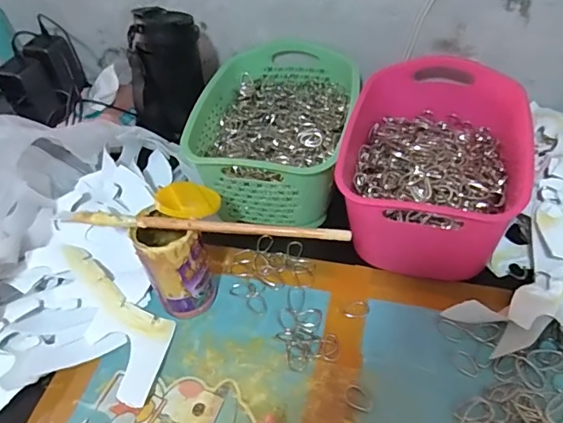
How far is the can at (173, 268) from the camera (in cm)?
51.3
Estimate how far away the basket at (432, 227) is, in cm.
58.9
